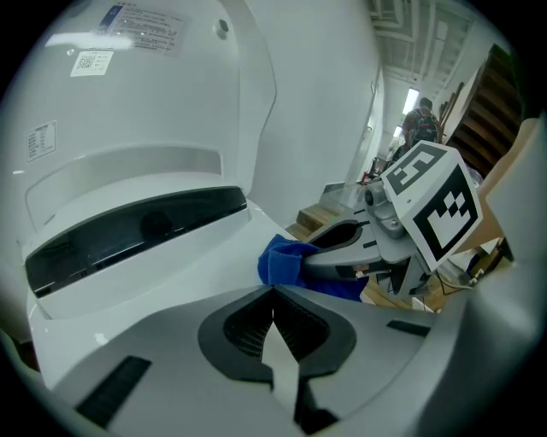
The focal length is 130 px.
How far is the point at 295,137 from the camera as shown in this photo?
0.54m

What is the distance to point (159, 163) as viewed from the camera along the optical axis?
0.14 metres

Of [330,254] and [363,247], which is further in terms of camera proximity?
[330,254]

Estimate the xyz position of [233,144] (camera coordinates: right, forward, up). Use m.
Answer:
(-0.074, 0.219, 0.142)

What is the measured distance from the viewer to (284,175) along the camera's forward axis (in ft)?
2.05

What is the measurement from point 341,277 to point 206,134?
11.06 inches

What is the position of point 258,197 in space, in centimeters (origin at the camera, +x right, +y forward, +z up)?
(-6.5, 57.0, 9.9)

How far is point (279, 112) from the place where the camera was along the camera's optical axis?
404 mm

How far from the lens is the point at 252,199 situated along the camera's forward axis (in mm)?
545

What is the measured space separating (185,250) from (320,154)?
923 mm

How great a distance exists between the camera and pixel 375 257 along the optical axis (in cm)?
8.8

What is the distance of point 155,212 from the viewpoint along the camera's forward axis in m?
0.11

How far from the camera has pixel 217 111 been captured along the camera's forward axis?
0.18 metres

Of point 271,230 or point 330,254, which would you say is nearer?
point 330,254

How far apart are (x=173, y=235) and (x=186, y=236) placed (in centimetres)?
1.4

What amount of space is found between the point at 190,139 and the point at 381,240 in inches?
10.92

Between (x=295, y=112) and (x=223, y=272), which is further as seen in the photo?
(x=295, y=112)

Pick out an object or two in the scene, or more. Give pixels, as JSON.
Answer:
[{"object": "blue cloth", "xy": [282, 260]}]
